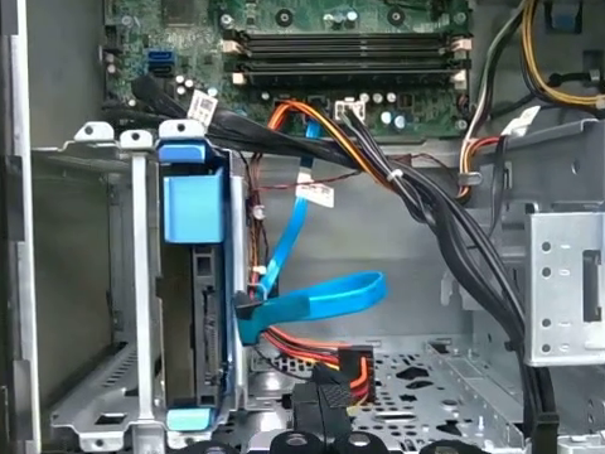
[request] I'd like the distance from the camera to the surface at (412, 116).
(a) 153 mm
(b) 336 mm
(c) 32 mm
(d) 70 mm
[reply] b
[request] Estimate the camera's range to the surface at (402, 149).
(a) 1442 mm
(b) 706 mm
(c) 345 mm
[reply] c
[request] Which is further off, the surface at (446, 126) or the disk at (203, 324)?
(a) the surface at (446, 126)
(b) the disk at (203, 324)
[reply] a
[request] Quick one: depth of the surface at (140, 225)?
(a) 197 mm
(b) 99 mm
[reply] a
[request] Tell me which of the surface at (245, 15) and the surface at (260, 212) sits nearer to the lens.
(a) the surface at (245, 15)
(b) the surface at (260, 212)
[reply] b
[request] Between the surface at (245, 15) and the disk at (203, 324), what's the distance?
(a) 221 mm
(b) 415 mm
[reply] a
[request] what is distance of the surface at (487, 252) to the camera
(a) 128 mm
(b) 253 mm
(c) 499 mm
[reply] b
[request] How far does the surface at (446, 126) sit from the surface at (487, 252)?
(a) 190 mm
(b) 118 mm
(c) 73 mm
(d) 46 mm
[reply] b
